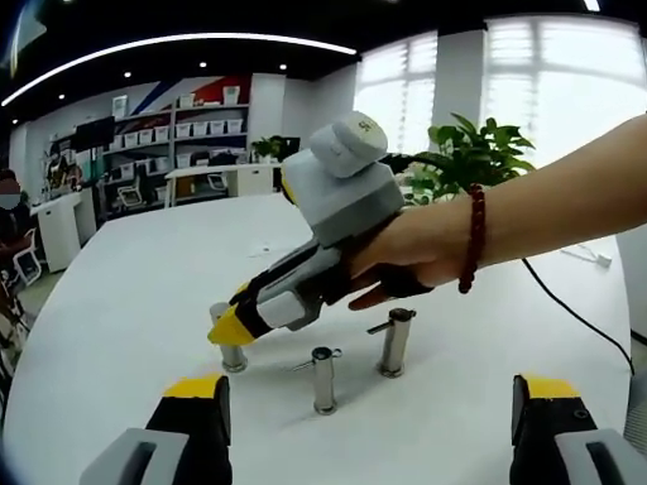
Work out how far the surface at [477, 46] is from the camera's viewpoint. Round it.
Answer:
201 centimeters
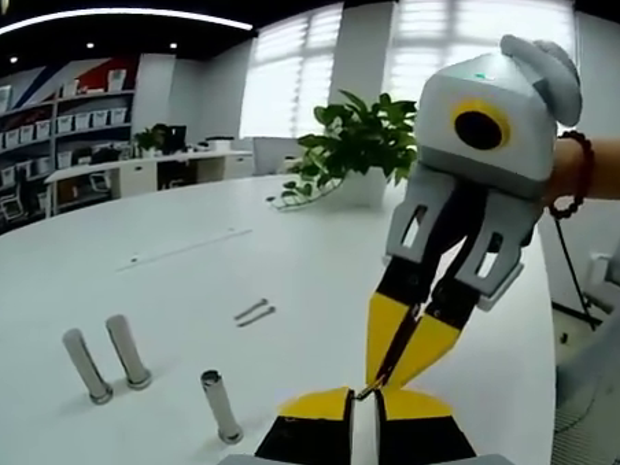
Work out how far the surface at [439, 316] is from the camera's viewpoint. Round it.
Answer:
12 centimeters
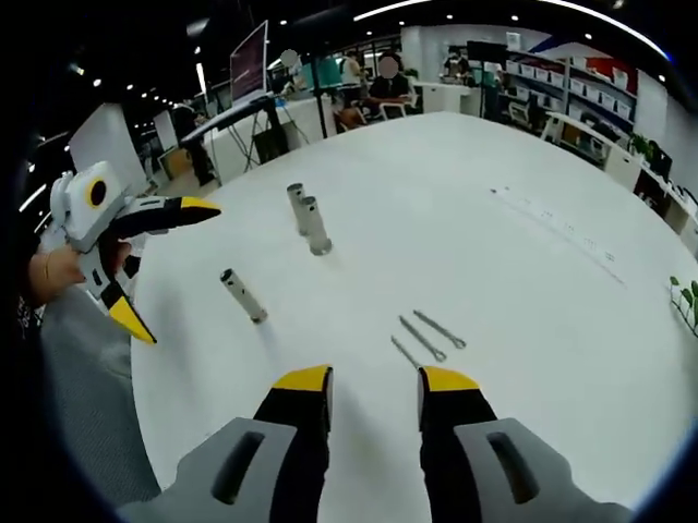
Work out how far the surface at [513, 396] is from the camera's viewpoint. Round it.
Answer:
13 centimeters
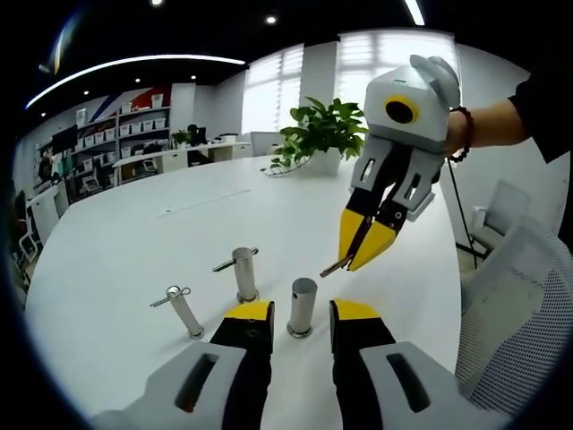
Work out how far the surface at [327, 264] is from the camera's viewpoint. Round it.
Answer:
26 centimeters
